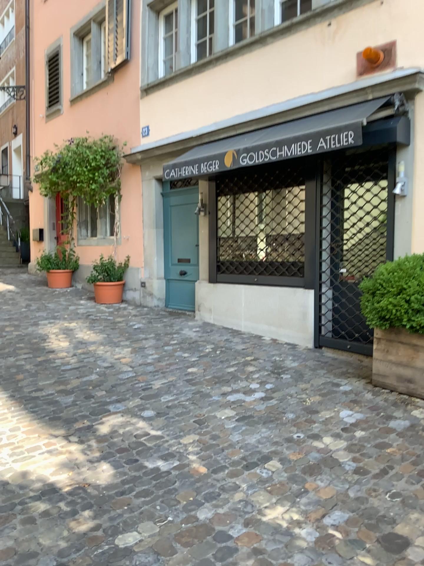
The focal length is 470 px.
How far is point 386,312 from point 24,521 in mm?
2904

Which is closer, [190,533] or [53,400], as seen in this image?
[190,533]

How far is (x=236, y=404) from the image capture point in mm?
3512

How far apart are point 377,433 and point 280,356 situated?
1.89 meters

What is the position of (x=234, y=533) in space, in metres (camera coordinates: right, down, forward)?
(0.09, 1.09, 2.04)

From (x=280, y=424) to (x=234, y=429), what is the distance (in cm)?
33

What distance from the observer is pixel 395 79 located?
4.26 m

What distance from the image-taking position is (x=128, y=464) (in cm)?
260

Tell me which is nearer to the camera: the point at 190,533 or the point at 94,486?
the point at 190,533

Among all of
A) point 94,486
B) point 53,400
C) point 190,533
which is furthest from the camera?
point 53,400

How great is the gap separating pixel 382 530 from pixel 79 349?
358 cm

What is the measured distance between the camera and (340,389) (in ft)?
12.7

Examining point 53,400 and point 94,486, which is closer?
point 94,486

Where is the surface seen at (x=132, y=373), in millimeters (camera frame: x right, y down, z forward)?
(-718, 824, 4188)

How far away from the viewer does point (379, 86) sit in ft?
14.3

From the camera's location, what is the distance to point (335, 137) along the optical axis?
13.4 ft

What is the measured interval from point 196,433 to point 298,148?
9.26ft

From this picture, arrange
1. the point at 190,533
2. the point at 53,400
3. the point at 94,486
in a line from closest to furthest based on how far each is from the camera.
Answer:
1. the point at 190,533
2. the point at 94,486
3. the point at 53,400

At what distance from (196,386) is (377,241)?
7.66 ft

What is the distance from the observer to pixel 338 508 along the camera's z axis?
2.23 meters

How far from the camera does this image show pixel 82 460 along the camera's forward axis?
2.65 m

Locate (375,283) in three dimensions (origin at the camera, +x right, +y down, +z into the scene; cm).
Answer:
(133, 1, 384)

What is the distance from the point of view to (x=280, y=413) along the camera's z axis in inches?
132
